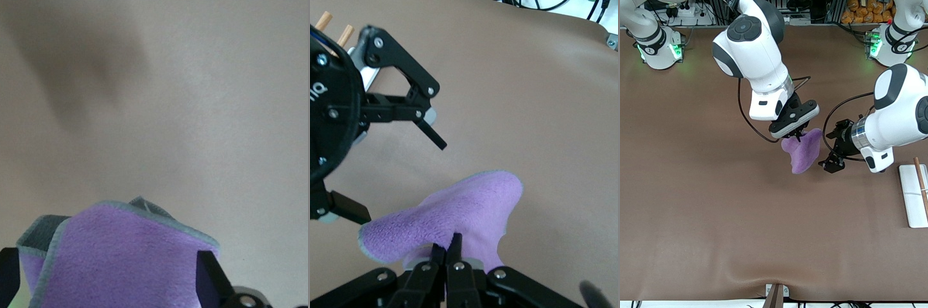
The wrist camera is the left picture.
[request] quick check: the spot at <94, 253> or the spot at <210, 265> closer to cam?
[reply] The spot at <210, 265>.
[request] quick check: the spot at <275, 292> or the towel located at <117, 273> closer to cam?
[reply] The towel located at <117, 273>.
[request] quick check: the spot at <198, 130> or the spot at <98, 210> closer to cam?
[reply] The spot at <98, 210>.
[request] does the spot at <8, 84> exceed 0.9 metres in distance from the camera
[reply] No
[request] is the spot at <49, 119> closer than 0.59 metres to the camera
[reply] Yes
[request] how far between the spot at <275, 292> and the towel located at <117, 273>
[reply] The distance is about 0.570 metres.
